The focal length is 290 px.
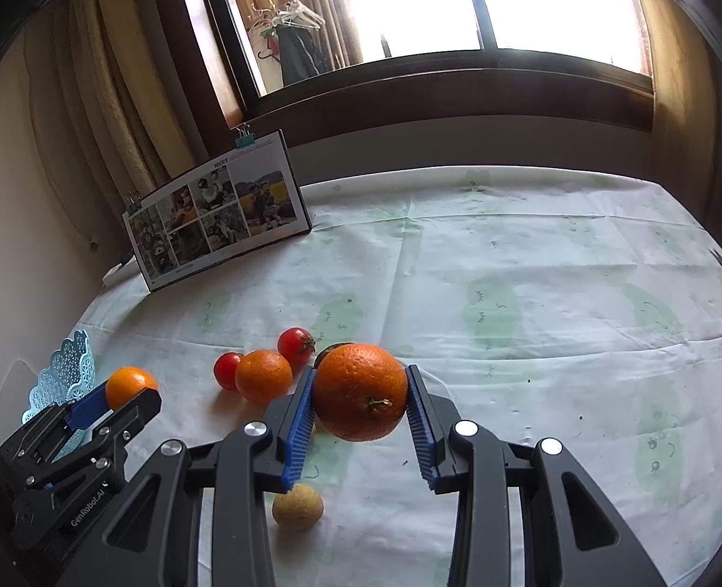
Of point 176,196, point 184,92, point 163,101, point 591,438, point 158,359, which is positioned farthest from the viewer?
point 184,92

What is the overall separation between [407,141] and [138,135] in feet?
2.508

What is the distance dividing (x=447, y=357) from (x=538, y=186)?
0.981 ft

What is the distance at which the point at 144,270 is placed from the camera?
37.2cm

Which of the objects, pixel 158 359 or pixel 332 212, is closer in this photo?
pixel 158 359

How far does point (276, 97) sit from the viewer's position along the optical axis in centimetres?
68.5

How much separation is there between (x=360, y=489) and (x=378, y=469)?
15 mm

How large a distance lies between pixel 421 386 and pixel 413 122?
0.641 m

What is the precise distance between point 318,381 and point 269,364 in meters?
0.088

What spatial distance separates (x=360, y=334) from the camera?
0.215 meters

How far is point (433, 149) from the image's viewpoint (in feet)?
1.949

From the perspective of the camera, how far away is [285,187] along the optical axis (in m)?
0.347

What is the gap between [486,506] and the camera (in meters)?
0.045

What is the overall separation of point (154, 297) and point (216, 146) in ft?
1.906

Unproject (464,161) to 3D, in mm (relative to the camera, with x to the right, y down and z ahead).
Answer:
(239, -307, 590)

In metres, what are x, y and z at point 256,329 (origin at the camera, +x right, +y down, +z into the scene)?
(-0.095, 0.032, 0.249)

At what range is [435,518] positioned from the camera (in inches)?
4.25

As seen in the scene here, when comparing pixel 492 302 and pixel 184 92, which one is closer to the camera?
pixel 492 302

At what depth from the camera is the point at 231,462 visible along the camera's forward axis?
58 millimetres

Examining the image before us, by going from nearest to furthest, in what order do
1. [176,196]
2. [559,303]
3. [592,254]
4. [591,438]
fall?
1. [591,438]
2. [559,303]
3. [592,254]
4. [176,196]

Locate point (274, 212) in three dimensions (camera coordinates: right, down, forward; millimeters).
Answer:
(-113, -107, 358)

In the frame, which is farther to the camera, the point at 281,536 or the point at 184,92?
the point at 184,92

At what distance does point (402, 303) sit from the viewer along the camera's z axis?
0.228 metres
